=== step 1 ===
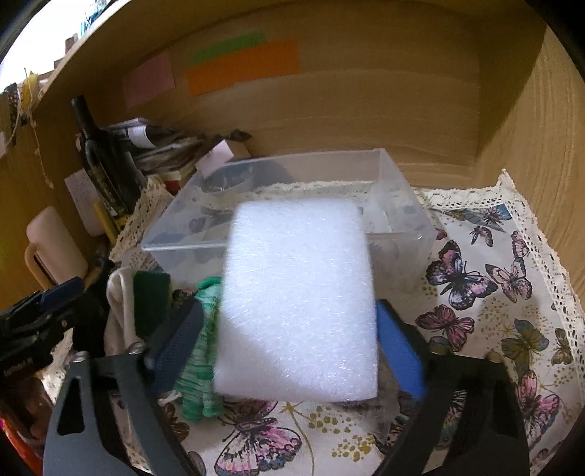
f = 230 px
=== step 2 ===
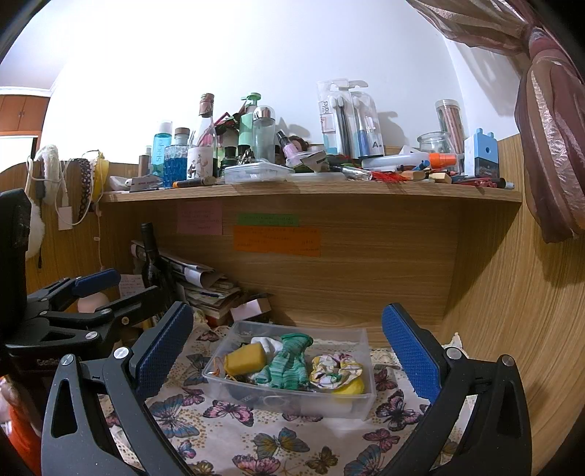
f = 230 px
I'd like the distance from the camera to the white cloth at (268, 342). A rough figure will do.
The white cloth at (268, 342) sits about 39 centimeters away.
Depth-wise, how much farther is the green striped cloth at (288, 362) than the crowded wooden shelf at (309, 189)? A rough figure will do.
6 centimeters, approximately.
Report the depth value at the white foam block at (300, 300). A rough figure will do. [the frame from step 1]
10 centimeters.
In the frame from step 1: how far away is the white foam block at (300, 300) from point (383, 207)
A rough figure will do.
Looks like 21 centimeters.
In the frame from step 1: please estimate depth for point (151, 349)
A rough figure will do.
It's roughly 6 centimeters from the lens.
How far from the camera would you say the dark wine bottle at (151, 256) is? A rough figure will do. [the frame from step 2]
Looks like 40 centimeters.
